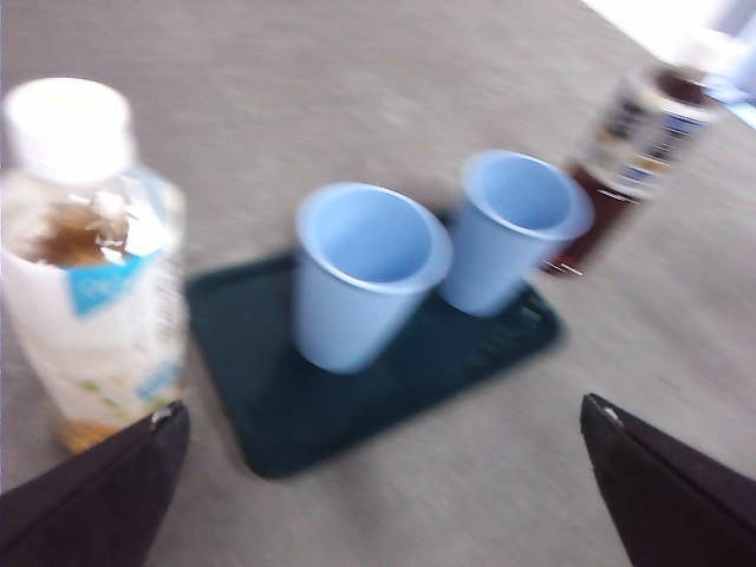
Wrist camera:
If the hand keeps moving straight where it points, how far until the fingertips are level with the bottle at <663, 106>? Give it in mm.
265 mm or so.
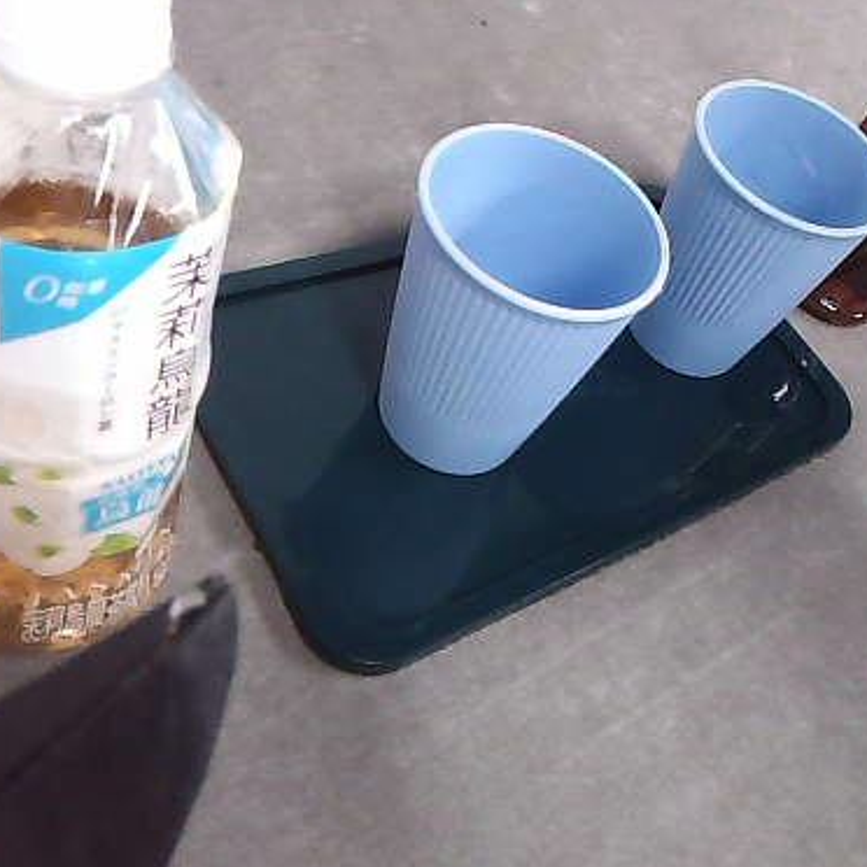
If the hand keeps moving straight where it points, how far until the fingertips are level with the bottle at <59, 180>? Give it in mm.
85 mm or so.
